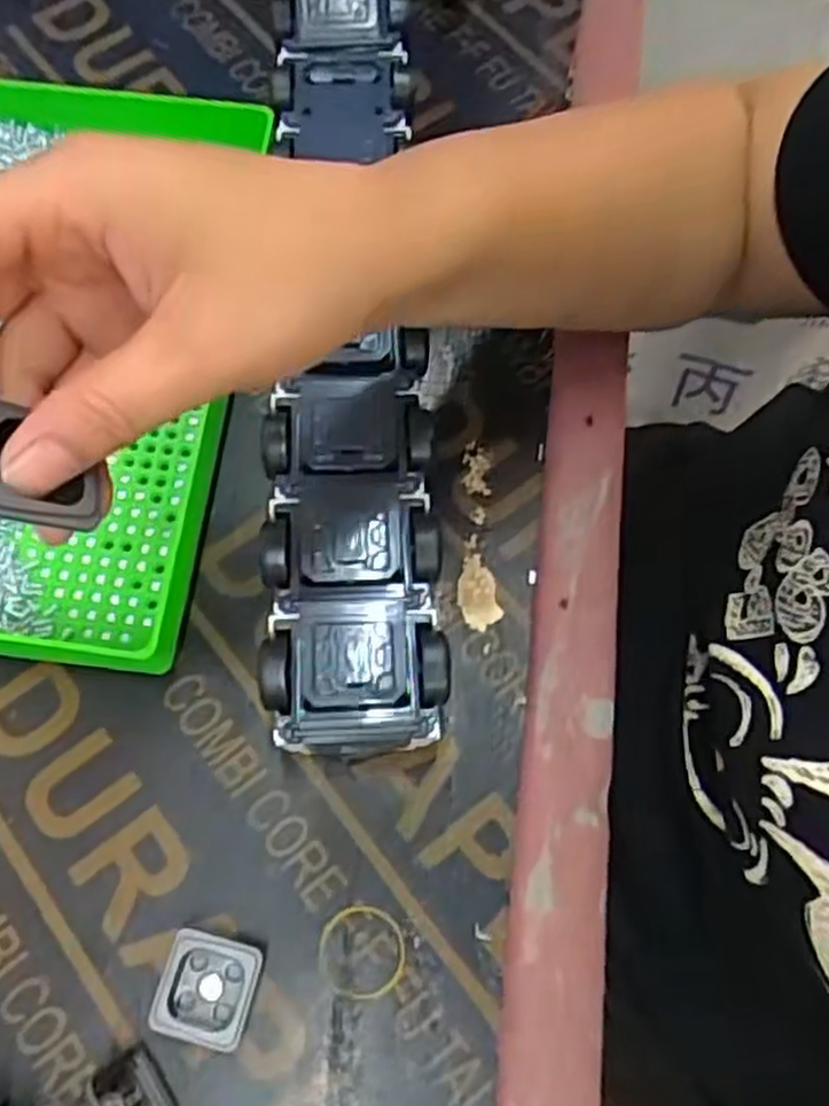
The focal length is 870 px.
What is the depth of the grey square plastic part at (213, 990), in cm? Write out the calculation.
Edge pixels: (221, 936), (188, 1044)
Physical size ≈ 3.7 cm
Apparent size = √((221 − 188)² + (1044 − 936)²) = 113 px
Depth = focal length × physical size / apparent size = 870 × 3.7 / 113 = 28.5 cm
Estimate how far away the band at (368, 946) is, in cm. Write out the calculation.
Edge pixels: (362, 903), (362, 1001)
Physical size ≈ 3.3 cm
Apparent size = 1001 − 903 = 98 px
Depth = focal length × physical size / apparent size = 870 × 3.3 / 98 = 29.3 cm
